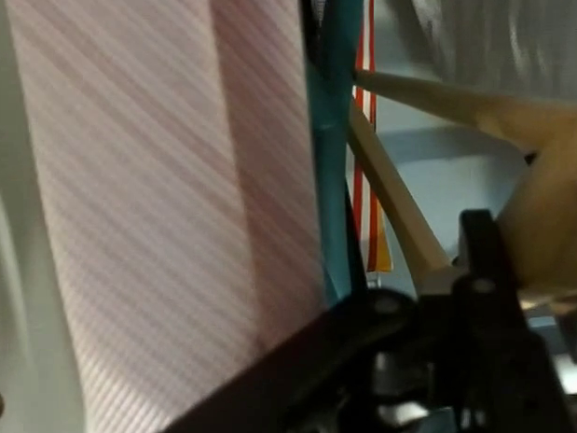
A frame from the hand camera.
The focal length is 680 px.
Q1. If you stretched a string from pixel <422, 172> straight to pixel <424, 202>, how long would it be? Report lengths in meters. Roughly is fine.
A1. 0.03m

Q2. Going by depth from the camera, is pixel <424, 202> the nearer one relative to pixel <503, 269>?
A2. No

Q3. Need depth of pixel <433, 362> from the camera. Report lengths in meters. Roughly is fine.
A3. 0.12m

Q4. Work out how far pixel <422, 172> is from the camera's viewpoint. Report lengths in meters. Roughly is fine.
A4. 0.65m

Q5. Determine whether pixel <125, 1> or pixel <473, 275> is closer to the camera.
A5. Pixel <125, 1>

Q6. Range to pixel <281, 293>? Report lengths in meters. Roughly is fine.
A6. 0.12m

Q7. Measure how far pixel <433, 362> and pixel <503, 269> are from each other. Report lengths in meters. Roughly is fine.
A7. 0.03m

